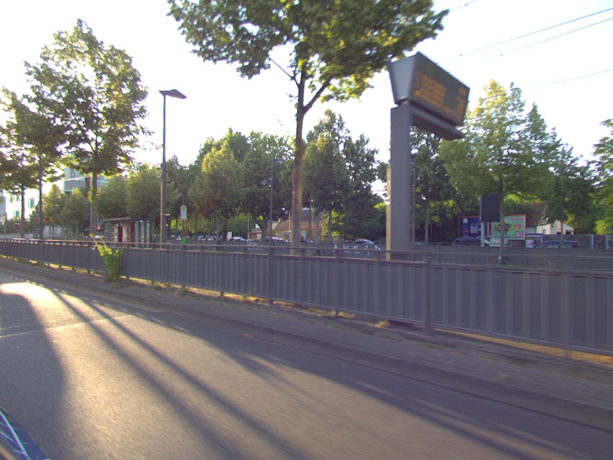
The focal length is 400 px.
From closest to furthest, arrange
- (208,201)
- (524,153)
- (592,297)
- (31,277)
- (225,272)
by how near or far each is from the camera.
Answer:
(592,297), (225,272), (524,153), (31,277), (208,201)

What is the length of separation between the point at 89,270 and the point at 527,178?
1486 cm

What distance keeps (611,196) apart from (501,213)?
1981 centimetres

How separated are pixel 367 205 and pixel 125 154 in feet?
83.1

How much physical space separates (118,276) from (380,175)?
2479cm

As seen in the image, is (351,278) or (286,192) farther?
(286,192)

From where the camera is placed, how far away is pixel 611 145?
36.4 m

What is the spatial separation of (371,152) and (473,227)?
18843 millimetres

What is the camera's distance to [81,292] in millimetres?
10232

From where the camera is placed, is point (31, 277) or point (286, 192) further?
point (286, 192)

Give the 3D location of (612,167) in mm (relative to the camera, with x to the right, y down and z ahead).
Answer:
(27043, -5397, 33877)

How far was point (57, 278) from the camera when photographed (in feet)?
40.2

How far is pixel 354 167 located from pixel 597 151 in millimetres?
25706

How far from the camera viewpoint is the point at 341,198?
2194 cm

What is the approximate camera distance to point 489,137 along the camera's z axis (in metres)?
14.1

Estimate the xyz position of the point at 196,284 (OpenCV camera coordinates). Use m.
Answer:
(-2.21, 1.06, 8.20)

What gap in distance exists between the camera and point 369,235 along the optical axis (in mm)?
57757

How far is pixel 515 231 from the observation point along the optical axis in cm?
4338

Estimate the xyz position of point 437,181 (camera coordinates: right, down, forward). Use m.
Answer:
(10.21, -3.66, 30.57)

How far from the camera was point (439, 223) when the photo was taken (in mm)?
46196

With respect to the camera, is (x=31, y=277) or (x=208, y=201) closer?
(x=31, y=277)

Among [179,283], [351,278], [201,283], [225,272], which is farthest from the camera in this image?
[179,283]

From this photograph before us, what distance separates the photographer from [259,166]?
43291mm
